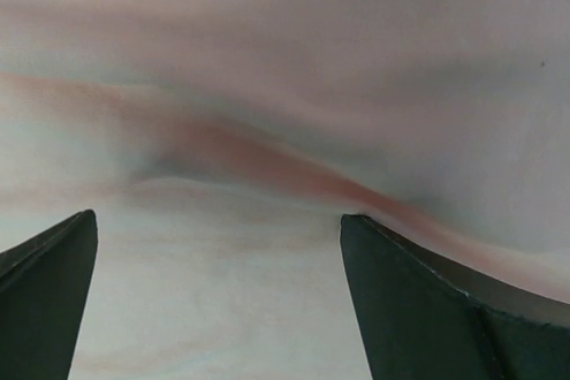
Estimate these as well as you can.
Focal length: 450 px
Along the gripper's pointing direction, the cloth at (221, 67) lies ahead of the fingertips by 24 mm.
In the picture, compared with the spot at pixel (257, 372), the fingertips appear higher.
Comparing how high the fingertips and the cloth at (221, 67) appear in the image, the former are lower.
